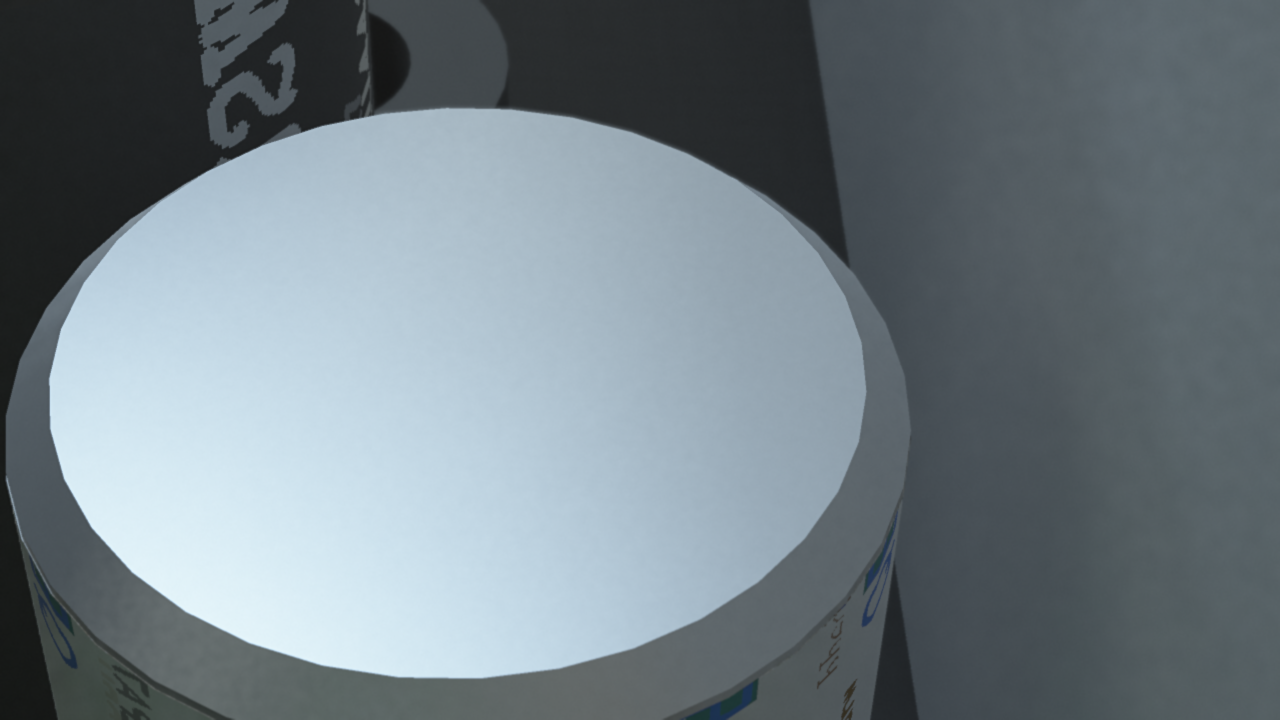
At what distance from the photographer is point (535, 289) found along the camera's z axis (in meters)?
0.21

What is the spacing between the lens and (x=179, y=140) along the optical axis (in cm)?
24.4

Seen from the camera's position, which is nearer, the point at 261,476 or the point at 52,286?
the point at 261,476

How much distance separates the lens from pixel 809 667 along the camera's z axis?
0.630 feet

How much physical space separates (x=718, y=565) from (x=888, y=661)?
14.0 centimetres

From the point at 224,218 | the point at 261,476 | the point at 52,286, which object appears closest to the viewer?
the point at 261,476

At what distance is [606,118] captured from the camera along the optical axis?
402 millimetres

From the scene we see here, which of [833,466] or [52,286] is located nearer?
[833,466]

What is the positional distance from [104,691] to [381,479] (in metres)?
0.03

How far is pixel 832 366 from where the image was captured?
0.668 ft

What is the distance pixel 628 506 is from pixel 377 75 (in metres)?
0.22

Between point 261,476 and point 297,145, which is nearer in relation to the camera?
point 261,476

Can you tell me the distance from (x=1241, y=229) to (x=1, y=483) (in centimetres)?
14.4

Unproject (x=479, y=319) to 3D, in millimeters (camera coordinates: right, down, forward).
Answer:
(-13, -3, 207)

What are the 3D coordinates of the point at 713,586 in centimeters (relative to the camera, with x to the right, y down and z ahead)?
(0.5, 1.7, 18.6)

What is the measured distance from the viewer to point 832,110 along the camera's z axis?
39.7cm

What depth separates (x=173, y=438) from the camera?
19.6cm

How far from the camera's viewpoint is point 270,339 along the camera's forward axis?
0.20 metres

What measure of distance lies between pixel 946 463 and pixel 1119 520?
0.278 ft

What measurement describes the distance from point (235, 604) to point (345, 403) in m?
0.02

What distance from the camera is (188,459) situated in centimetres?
19.4

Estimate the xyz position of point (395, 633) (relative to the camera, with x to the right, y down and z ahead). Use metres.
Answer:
(-0.018, 0.020, 0.182)

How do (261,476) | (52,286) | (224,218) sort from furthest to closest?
(52,286) → (224,218) → (261,476)
